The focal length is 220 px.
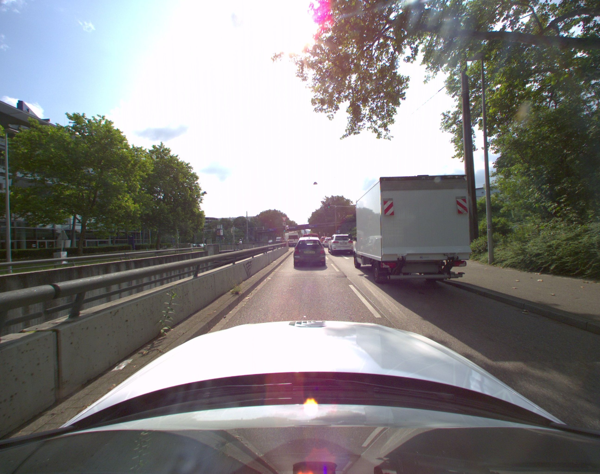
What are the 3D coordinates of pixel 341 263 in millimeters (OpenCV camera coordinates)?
(2160, 1604, 12961)

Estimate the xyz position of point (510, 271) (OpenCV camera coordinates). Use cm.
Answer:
(698, 119, 761)

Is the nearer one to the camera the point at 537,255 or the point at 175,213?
the point at 537,255

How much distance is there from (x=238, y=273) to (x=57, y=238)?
62191mm

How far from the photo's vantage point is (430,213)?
6.49 metres

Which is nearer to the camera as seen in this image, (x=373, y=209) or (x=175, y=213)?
(x=373, y=209)

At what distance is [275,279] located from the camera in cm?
826

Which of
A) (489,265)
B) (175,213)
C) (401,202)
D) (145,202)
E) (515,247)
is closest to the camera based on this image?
(401,202)

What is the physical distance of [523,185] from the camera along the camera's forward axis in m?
9.17

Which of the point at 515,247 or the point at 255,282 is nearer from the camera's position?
the point at 255,282

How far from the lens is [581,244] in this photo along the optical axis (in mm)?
6106

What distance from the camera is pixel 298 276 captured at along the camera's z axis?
8856mm

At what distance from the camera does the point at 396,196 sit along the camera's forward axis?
21.5 ft

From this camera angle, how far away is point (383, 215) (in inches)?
259

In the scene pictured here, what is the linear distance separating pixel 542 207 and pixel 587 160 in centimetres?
185

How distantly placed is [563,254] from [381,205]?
18.0 feet

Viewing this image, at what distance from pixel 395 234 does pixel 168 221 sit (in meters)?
35.1

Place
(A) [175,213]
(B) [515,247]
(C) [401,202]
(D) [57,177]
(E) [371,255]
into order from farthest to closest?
1. (A) [175,213]
2. (D) [57,177]
3. (B) [515,247]
4. (E) [371,255]
5. (C) [401,202]

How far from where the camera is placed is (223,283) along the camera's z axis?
228 inches

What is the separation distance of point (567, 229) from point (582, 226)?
371mm

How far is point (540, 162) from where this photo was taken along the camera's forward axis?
312 inches

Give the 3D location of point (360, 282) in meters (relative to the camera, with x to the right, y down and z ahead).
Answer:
(1.90, 1.55, 7.61)

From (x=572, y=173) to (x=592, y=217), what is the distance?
1809 mm
